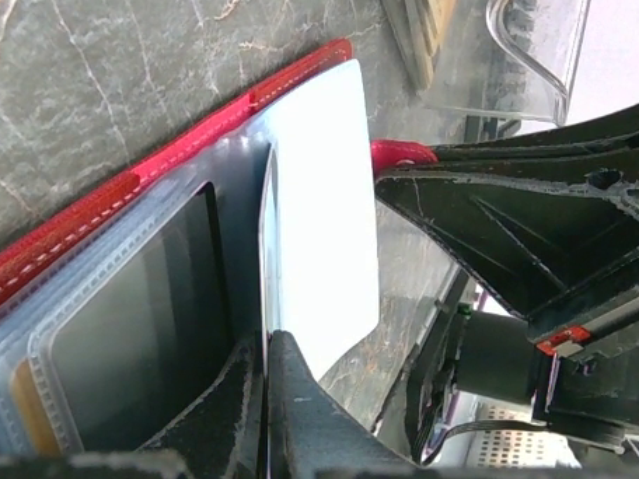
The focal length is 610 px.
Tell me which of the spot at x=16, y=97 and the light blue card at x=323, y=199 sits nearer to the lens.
spot at x=16, y=97
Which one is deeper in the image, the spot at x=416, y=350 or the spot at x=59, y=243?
spot at x=416, y=350
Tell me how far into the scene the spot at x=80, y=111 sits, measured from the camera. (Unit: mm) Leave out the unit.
95
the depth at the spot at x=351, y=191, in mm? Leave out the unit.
185
